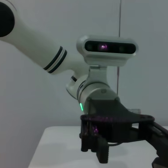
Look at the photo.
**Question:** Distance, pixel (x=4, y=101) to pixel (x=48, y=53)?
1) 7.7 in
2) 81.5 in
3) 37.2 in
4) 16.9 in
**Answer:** 4

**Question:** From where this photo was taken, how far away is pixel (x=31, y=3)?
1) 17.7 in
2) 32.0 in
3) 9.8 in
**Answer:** 2

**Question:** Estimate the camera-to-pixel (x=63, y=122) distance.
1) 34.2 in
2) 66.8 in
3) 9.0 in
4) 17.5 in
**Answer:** 1

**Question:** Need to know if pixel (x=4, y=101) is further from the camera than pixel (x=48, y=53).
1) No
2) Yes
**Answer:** 2

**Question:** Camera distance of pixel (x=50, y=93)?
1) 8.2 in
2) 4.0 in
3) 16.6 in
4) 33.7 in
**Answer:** 4

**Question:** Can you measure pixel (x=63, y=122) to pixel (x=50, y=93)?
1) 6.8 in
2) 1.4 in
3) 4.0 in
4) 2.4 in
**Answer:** 3

